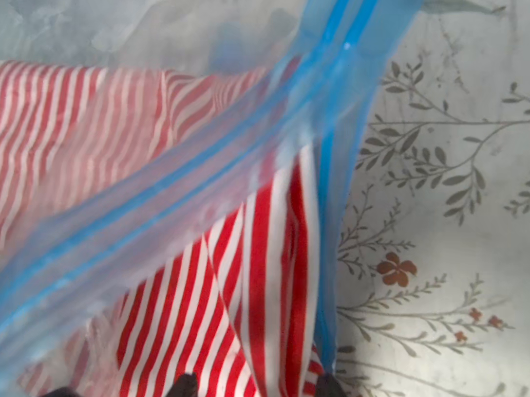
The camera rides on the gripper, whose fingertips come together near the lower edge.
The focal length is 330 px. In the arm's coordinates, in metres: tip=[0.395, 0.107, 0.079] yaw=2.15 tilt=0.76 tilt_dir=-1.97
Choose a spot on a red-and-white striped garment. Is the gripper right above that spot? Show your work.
Red-and-white striped garment: at (216, 318)
Spot straight below the gripper: (327, 344)
Error right in the picture ≈ -0.055 m
Error up in the picture ≈ 0.009 m
Picture right, in the arm's axes = (cos(yaw), sin(yaw)) = (cos(2.15), sin(2.15)) = (-0.547, 0.837)
Picture up, in the arm's axes = (-sin(yaw), cos(yaw)) = (-0.837, -0.547)
Move = error right × picture right + error up × picture up = -0.055 × (-0.547, 0.837) + 0.009 × (-0.837, -0.547) = (0.023, -0.051) m
Goal = tip + move = (0.395, 0.107) + (0.023, -0.051) = (0.418, 0.056) m
Distance to move = √(0.023² + (-0.051)²) = 0.056 m
Lined up (within 0.02 m)? 0.056 ≥ 0.02, so no
